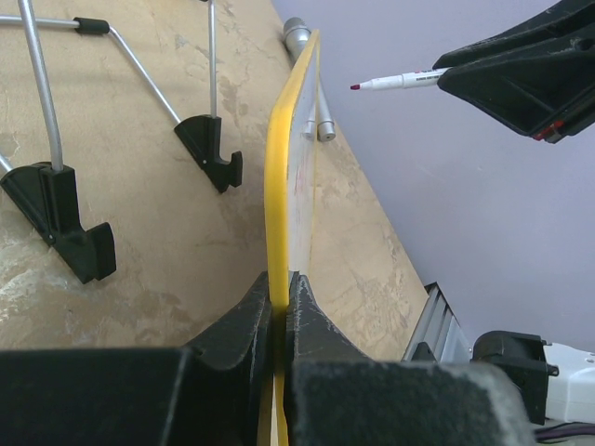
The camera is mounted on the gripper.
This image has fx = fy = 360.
Depth check: which is nearer the camera, the spot at 469,245 or the spot at 542,43? -> The spot at 542,43.
Are the camera and the spot at 155,17 separated by more than 80 cm? True or false? -> False.
What's the depth to the spot at 204,165? -> Around 32.3 cm.
